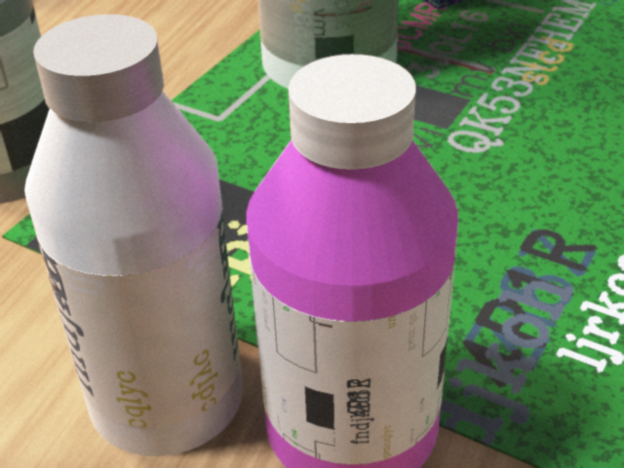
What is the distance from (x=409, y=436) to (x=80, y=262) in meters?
0.107

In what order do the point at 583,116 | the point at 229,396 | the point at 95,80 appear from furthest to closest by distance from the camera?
1. the point at 583,116
2. the point at 229,396
3. the point at 95,80

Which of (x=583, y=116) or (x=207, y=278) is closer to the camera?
(x=207, y=278)

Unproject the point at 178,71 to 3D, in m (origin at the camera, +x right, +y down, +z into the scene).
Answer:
(-0.067, -0.082, 0.474)

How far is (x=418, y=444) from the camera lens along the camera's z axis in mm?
279

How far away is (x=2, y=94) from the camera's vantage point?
367 mm

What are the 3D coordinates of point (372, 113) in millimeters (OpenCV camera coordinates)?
(14, -27, 213)

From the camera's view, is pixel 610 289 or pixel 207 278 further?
pixel 610 289

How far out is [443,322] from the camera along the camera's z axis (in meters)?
0.254

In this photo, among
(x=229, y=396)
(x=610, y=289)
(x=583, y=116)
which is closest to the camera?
(x=229, y=396)

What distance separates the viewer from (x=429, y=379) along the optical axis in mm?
263

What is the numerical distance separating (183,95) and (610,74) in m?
0.209

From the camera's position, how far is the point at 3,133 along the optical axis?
37.6 centimetres

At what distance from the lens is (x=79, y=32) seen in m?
0.234

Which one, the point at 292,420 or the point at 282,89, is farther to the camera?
the point at 282,89

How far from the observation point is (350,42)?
43.3 cm

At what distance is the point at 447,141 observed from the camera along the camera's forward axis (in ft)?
1.374

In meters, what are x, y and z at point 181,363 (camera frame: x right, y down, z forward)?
(-0.038, 0.038, 0.272)

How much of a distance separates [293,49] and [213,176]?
0.201 meters

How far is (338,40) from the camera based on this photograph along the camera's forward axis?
431mm

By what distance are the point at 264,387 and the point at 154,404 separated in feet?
0.110

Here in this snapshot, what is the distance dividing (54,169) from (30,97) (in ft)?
0.506

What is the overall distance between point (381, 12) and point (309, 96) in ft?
0.748
